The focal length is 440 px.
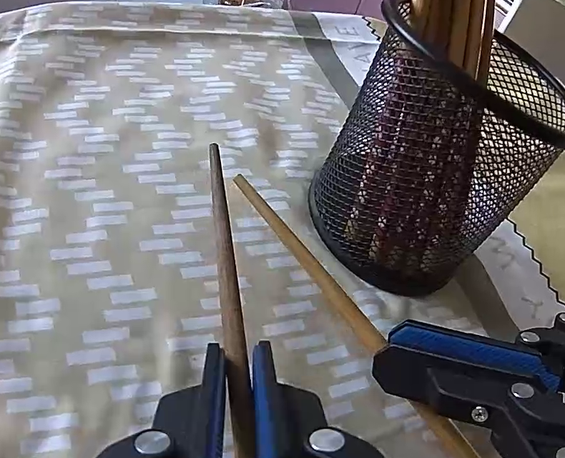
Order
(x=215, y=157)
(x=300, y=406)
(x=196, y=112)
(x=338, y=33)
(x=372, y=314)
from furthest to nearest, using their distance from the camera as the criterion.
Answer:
(x=338, y=33) → (x=196, y=112) → (x=215, y=157) → (x=372, y=314) → (x=300, y=406)

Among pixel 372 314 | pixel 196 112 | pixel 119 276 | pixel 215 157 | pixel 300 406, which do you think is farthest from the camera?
pixel 196 112

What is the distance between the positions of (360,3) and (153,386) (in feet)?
3.540

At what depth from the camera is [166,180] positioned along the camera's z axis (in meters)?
0.184

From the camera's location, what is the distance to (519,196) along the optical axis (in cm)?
14.7

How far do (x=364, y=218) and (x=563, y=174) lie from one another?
0.827ft

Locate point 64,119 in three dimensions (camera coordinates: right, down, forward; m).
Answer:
(-0.104, -0.054, 0.190)

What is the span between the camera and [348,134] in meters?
0.171

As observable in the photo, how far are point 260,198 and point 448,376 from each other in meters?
0.109

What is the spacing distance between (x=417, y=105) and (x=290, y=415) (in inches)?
3.96

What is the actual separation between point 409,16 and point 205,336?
0.465ft

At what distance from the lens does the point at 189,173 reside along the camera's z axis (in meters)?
0.191

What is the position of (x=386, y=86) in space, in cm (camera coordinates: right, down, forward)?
(3.6, -4.9, 14.4)

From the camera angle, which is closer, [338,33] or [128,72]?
[128,72]

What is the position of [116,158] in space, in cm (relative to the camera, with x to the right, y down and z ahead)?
(-7.2, -3.2, 18.4)

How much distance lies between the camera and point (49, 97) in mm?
196

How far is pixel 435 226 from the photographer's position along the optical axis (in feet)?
0.512

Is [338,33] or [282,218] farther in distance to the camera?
[338,33]

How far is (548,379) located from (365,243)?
0.291 feet

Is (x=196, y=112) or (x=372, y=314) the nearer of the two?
(x=372, y=314)

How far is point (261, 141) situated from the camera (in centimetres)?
21.7

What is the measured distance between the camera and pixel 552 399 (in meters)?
0.096

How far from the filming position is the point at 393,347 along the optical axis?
0.427 feet
